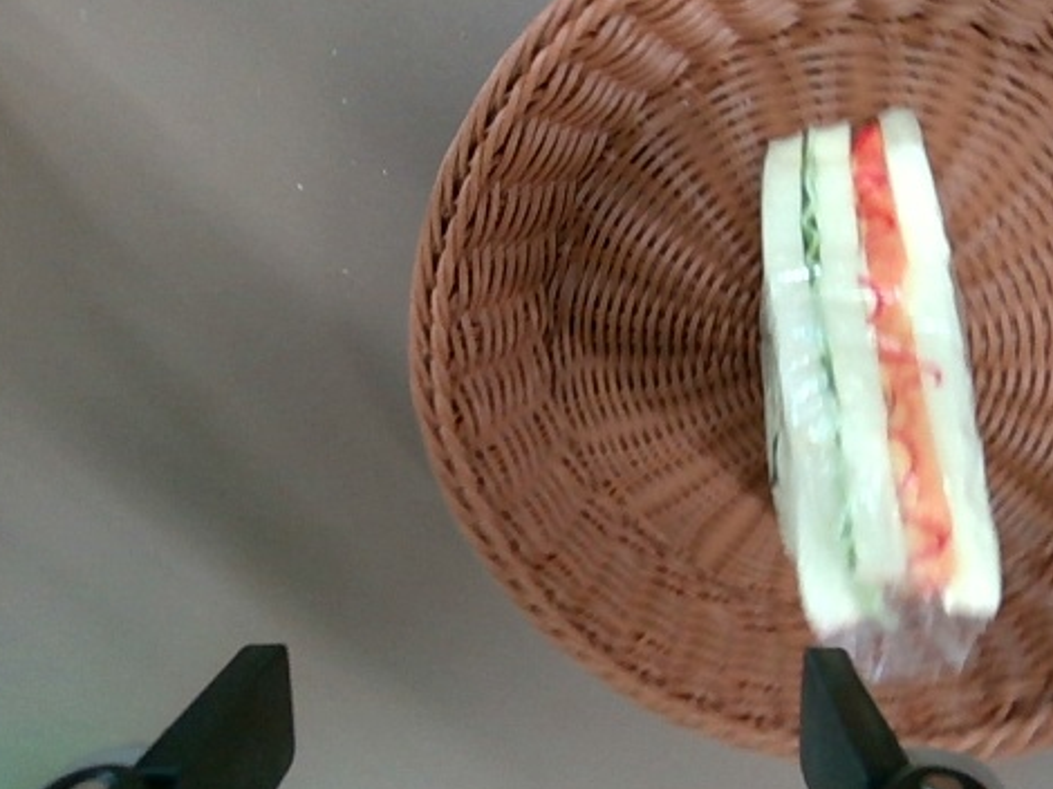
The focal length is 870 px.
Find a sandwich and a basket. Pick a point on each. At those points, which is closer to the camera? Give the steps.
Sandwich: at (881, 404), depth ≈ 22.5 cm
Basket: at (567, 303), depth ≈ 32.4 cm
Depths: 22.5 < 32.4
Answer: sandwich
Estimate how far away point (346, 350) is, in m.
0.358
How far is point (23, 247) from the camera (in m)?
0.369
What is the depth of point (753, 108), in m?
0.287
